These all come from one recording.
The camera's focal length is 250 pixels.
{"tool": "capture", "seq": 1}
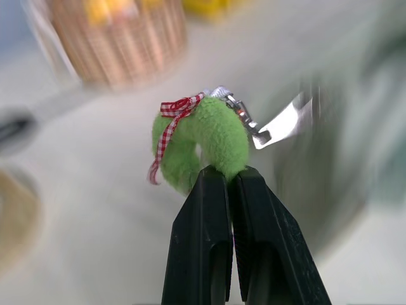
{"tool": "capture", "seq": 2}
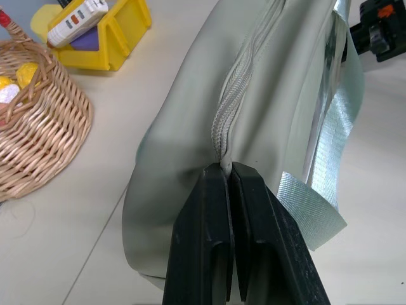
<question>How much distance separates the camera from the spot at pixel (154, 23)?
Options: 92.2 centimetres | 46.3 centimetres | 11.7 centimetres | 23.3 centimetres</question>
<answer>46.3 centimetres</answer>
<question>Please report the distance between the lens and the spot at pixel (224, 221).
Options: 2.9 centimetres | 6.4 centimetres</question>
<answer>6.4 centimetres</answer>
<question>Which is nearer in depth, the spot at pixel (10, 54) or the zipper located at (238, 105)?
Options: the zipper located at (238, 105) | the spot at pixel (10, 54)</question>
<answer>the zipper located at (238, 105)</answer>
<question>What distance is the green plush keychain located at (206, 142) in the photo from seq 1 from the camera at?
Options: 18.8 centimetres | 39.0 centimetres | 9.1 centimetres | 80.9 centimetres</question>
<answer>9.1 centimetres</answer>
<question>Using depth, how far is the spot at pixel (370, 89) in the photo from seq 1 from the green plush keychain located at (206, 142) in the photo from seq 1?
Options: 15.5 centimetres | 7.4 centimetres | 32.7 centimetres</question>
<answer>32.7 centimetres</answer>
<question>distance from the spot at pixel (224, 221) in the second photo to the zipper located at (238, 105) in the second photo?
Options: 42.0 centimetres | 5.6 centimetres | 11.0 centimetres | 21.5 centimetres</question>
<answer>5.6 centimetres</answer>
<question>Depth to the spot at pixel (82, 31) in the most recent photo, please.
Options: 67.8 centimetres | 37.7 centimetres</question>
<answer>37.7 centimetres</answer>
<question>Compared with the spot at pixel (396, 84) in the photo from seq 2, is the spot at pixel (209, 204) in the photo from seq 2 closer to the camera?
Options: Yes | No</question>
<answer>Yes</answer>
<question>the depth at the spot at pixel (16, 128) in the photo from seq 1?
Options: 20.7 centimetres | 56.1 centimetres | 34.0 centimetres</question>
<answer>34.0 centimetres</answer>
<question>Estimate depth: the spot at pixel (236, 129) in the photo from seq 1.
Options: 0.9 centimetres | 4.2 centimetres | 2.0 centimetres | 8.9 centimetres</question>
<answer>8.9 centimetres</answer>
